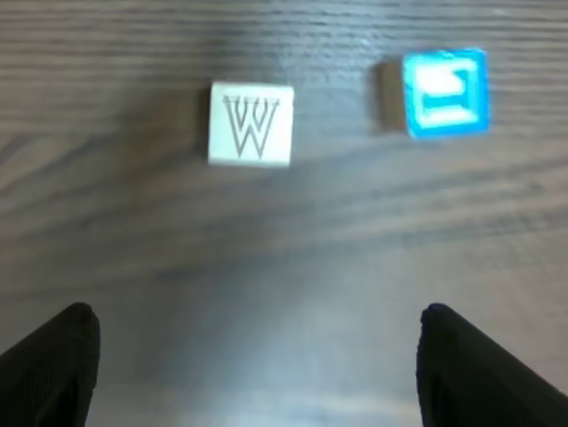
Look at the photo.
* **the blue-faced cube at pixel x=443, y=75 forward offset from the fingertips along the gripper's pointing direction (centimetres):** 10.0
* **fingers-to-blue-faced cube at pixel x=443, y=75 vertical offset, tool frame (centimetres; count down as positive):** -2.3
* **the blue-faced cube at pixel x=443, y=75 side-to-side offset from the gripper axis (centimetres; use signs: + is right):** +7.0
